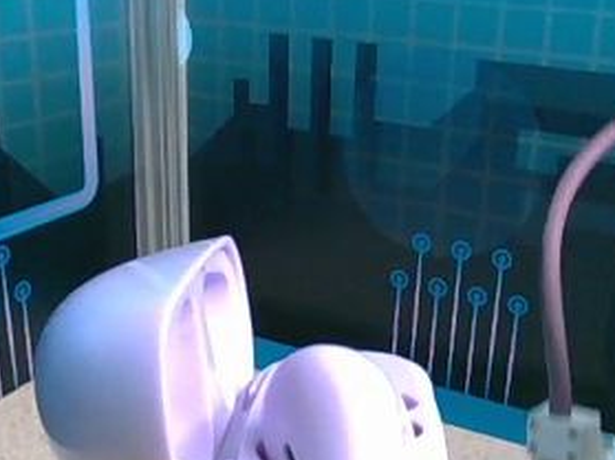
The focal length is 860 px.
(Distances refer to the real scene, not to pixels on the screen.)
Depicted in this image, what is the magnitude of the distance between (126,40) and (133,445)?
0.78 meters

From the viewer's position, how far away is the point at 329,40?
747 mm

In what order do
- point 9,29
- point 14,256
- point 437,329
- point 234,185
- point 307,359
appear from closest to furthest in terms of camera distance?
point 307,359 < point 9,29 < point 14,256 < point 437,329 < point 234,185

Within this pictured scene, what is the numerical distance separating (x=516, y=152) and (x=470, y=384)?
8.68 inches

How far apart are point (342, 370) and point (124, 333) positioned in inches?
0.73

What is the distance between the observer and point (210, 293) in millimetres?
89

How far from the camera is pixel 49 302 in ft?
2.56

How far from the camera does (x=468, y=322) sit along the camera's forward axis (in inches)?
29.97

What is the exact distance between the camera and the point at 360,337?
32.41 inches

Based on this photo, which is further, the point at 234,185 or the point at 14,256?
the point at 234,185

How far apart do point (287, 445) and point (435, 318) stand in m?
0.72

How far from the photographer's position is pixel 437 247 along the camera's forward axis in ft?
2.48

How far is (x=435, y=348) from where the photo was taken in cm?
78.6

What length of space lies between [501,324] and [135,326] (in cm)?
70.2

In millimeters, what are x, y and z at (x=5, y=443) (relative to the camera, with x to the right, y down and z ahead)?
(-238, 169, 683)

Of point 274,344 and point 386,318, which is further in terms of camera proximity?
point 274,344

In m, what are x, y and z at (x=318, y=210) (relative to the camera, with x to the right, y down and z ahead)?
(0.011, -0.019, 0.804)

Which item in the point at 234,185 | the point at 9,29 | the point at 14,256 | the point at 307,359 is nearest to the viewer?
the point at 307,359

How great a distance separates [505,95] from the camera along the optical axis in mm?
686

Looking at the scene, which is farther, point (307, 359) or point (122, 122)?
point (122, 122)

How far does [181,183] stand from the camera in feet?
2.82

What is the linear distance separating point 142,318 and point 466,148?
2.176 feet

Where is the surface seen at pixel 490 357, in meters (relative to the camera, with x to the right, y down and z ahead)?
(0.163, 0.113, 0.761)
